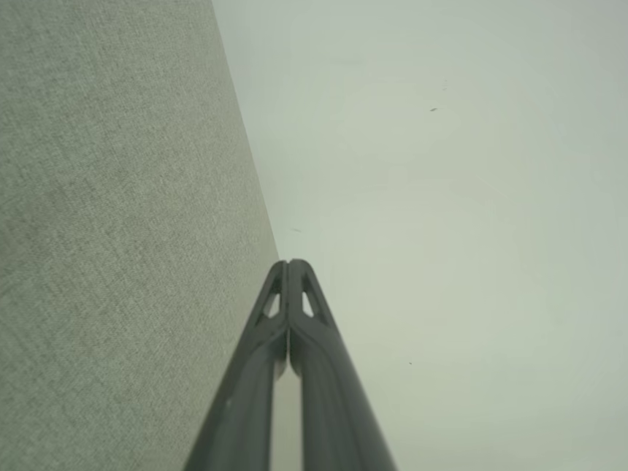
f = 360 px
**Which is the closer of the two, the surface at (101, 247) or the surface at (42, 236)?**
surface at (42, 236)

**need distance the surface at (21, 71) to the surface at (418, 15)
Answer in cm. Digits only.**
44.5

**Which of the two, the surface at (115, 358) or the surface at (158, 385), is further from the camera?**
surface at (158, 385)

**Tell me if the surface at (14, 254) is nearer to the camera than 7 cm. (Y/N)**
N.

**Does the surface at (21, 71) or the surface at (418, 15) sit farther from the camera?**
surface at (418, 15)

**What's the as-the-crow-flies distance from the surface at (42, 236) to the surface at (101, 247), in cm? Digits only.**
3.5

